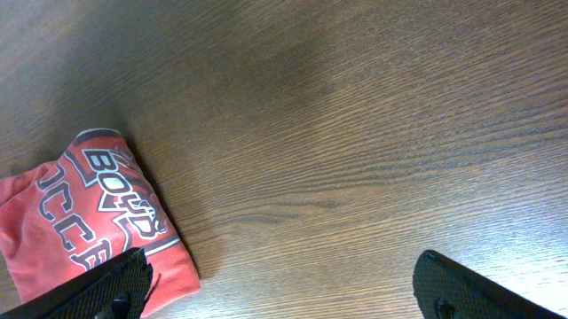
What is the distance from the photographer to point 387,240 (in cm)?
21.9

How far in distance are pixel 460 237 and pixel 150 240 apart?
0.252m

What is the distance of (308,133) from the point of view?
0.236 metres

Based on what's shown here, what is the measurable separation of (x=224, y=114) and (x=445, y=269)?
219mm

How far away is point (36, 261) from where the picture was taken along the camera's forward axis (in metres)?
0.301

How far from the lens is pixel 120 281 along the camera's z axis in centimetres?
7.9

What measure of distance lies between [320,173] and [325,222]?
41 mm

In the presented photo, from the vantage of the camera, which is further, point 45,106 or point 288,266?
point 45,106

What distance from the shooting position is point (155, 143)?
11.51 inches

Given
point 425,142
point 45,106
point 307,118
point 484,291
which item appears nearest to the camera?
point 484,291

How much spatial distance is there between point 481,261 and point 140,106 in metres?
0.326

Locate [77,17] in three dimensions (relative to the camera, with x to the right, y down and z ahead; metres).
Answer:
(-0.231, -0.160, 0.322)

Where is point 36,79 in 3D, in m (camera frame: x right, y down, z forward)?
(-0.303, -0.098, 0.353)

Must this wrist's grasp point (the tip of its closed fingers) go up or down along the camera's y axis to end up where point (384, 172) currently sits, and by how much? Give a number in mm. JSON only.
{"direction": "up", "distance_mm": 24}

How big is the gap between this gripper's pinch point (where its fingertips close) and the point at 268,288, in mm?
182

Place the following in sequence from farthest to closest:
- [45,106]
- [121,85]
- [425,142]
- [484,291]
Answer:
[45,106]
[121,85]
[425,142]
[484,291]

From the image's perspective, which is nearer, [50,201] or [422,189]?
[422,189]

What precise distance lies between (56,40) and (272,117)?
0.293 m

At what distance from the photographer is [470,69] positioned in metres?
0.193

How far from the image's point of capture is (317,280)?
240mm

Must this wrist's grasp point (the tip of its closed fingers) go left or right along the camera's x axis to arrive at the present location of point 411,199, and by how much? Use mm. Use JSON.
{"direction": "right", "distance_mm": 96}

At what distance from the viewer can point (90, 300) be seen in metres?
0.067

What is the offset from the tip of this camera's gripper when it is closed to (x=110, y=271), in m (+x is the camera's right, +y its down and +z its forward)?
(-0.045, -0.005, -0.020)

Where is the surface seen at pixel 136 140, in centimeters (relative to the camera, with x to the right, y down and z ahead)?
(-15.3, -1.9, 30.1)

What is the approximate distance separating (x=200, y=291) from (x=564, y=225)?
0.293 meters

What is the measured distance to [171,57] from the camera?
279 mm
